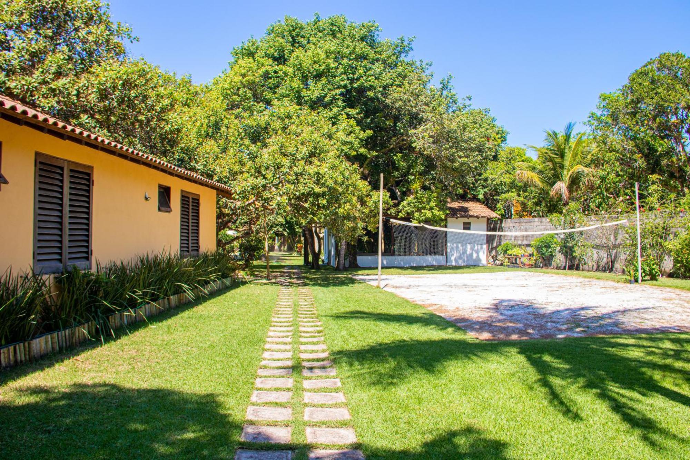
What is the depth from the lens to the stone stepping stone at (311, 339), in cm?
648.2
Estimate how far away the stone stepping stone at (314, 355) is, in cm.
556.2
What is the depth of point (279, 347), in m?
6.020
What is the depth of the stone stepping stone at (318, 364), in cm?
518.0
